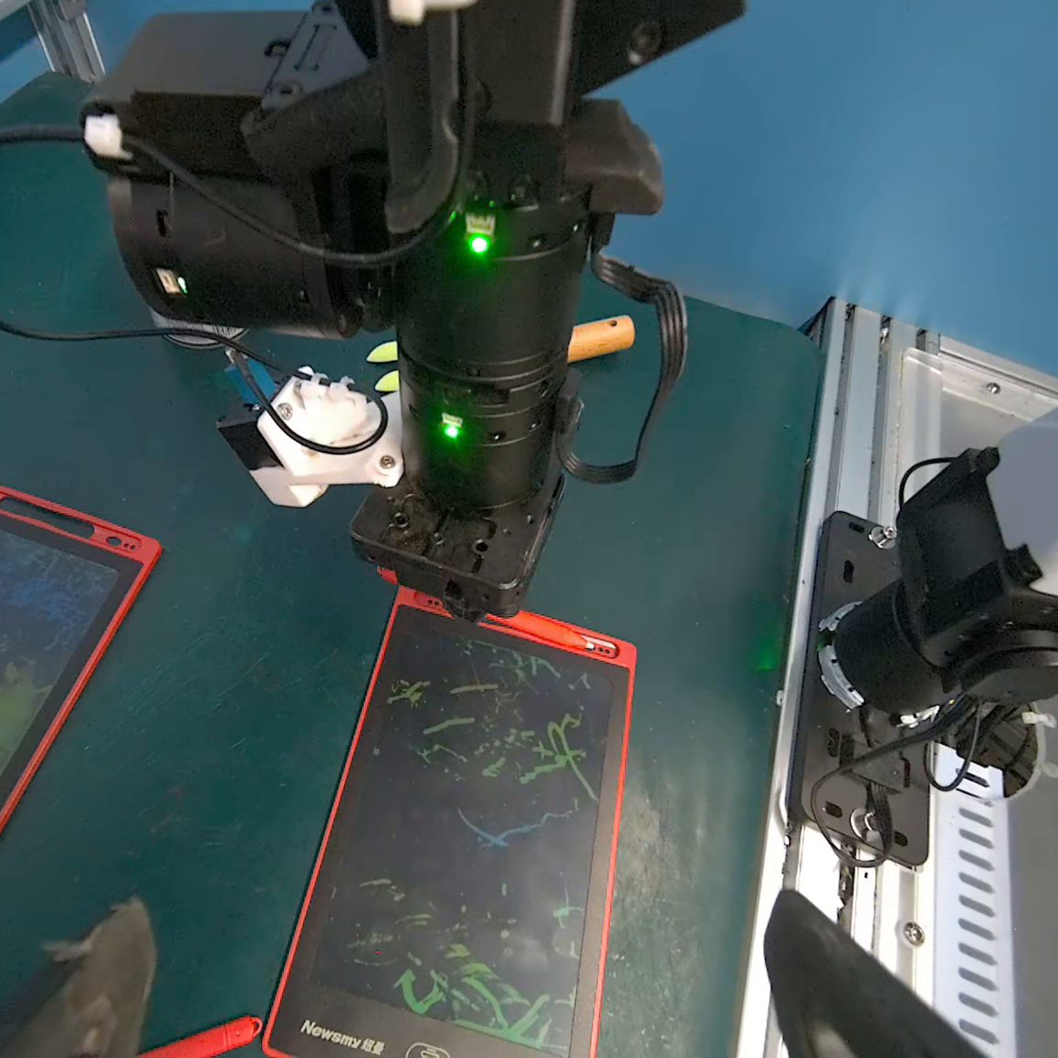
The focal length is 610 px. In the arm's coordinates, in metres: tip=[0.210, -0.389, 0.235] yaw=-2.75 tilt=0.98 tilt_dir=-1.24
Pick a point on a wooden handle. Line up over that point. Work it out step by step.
Wooden handle: at (611, 333)
Spot straight below the gripper: (413, 920)
Error right in the image ≈ 0.130 m
Error up in the image ≈ 0.343 m
Image right, in the arm's axes = (cos(yaw), sin(yaw)) = (cos(-2.75), sin(-2.75)) = (-0.924, -0.382)
Image up, in the arm's axes = (-sin(yaw), cos(yaw)) = (0.382, -0.924)
Move = error right × image right + error up × image up = 0.130 × (-0.924, -0.382) + 0.343 × (0.382, -0.924) = (0.011, -0.367) m
Goal = tip + move = (0.210, -0.389) + (0.011, -0.367) = (0.221, -0.756) m
Distance to move = √(0.011² + (-0.367)²) = 0.367 m
Already lined up (within 0.02 m)? 0.367 ≥ 0.02, so no
